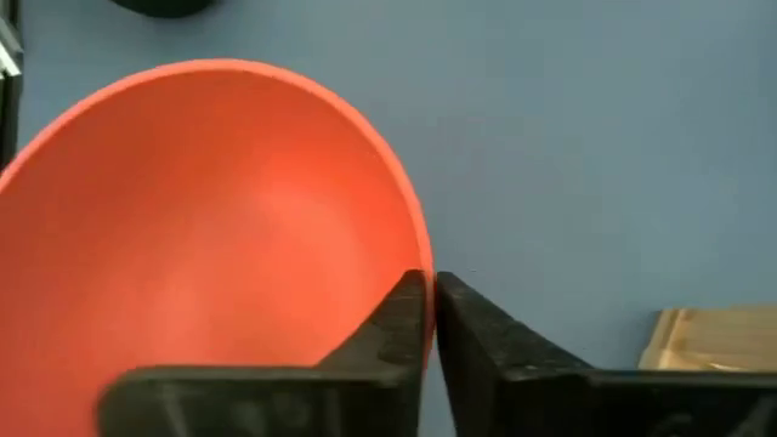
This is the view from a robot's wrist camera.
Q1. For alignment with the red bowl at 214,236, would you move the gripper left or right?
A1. Left

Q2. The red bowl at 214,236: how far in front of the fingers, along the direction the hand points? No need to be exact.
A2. Approx. 5cm

